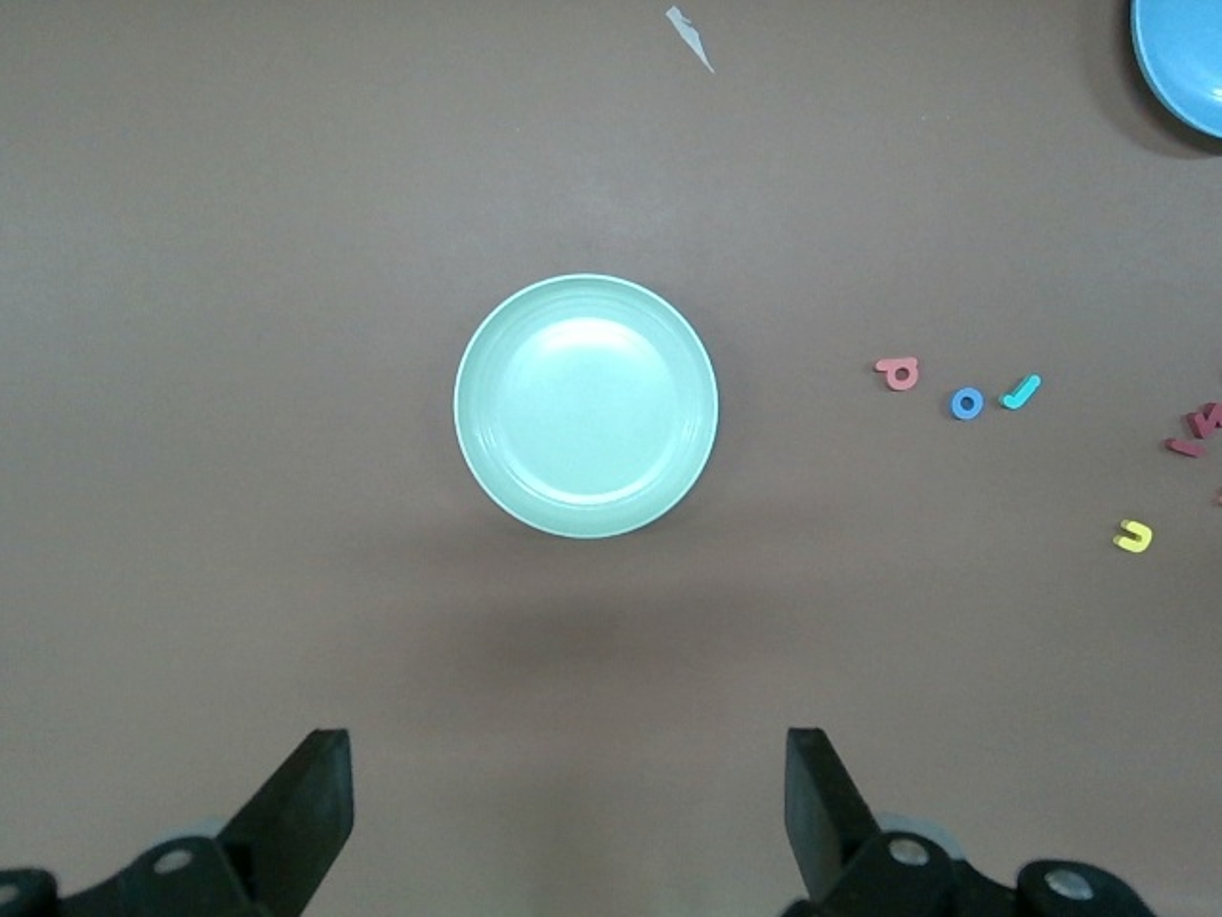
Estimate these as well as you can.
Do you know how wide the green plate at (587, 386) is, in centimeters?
19.5 cm
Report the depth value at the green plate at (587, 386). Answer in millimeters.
572 mm
